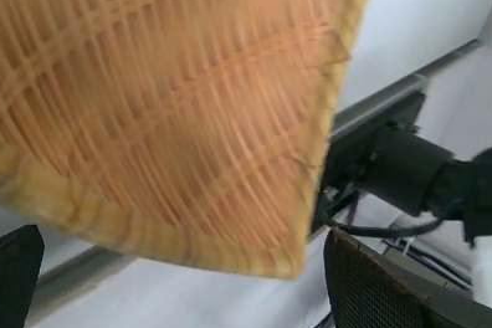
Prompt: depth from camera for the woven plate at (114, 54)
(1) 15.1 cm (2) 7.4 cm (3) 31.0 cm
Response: 1

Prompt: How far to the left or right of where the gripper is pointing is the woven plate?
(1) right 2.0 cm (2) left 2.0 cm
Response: 2

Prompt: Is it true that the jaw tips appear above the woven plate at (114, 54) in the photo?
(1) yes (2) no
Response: 2

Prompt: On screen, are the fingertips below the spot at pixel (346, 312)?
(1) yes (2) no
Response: 2

